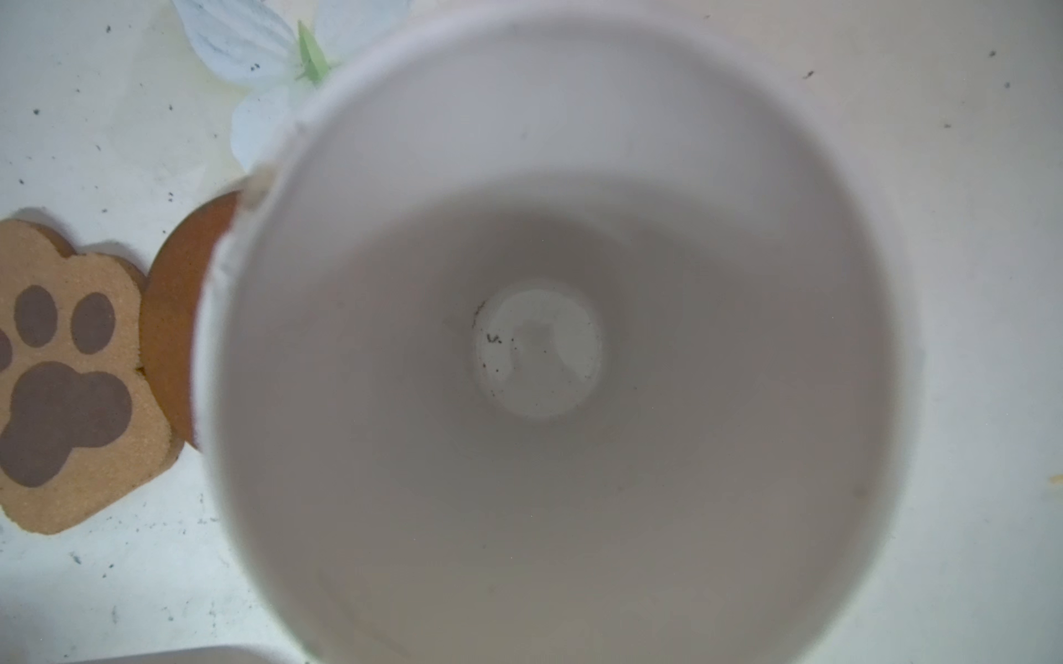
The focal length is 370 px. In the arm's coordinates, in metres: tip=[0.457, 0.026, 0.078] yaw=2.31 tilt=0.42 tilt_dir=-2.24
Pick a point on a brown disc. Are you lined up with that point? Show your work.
Brown disc: pixel (179, 268)
Going straight down, the gripper lands at: (528, 467)
Gap right in the picture ≈ -0.142 m
Gap up in the picture ≈ 0.079 m
Picture right, in the arm's axes = (cos(yaw), sin(yaw)) = (cos(2.31), sin(2.31)) = (-0.674, 0.739)
Picture up, in the arm's axes = (-sin(yaw), cos(yaw)) = (-0.739, -0.674)
Move = gap right × picture right + gap up × picture up = -0.142 × (-0.674, 0.739) + 0.079 × (-0.739, -0.674) = (0.037, -0.158) m
New position = tip + move = (0.457, 0.026) + (0.037, -0.158) = (0.494, -0.132) m
Length of the move = √(0.037² + (-0.158)²) = 0.162 m
Lined up (within 0.02 m)? 0.162 ≥ 0.02, so no
